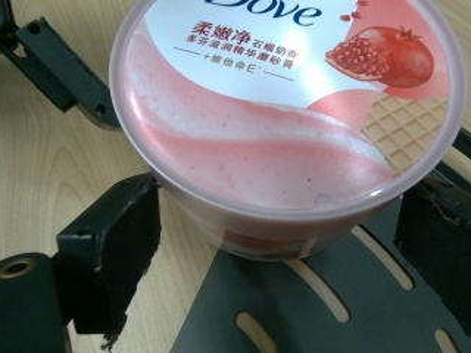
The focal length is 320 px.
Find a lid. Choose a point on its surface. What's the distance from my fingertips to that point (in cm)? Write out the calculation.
Where the fingertips would meet: pixel (272, 194), depth ≈ 11.2 cm
Lid: pixel (289, 99), depth ≈ 7.2 cm
Ahead = object depth - fingertip depth = 7.2 - 11.2 = -4.0 cm
Right of the fingertips ≈ 0.1 cm
Down from the fingertips ≈ -2.4 cm
Total distance = √(ahead² + right² + down²) = √((-4.0)² + 0.1² + (-2.4)²) = 4.7 cm
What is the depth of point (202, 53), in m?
0.078
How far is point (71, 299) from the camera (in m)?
0.062
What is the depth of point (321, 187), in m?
0.064
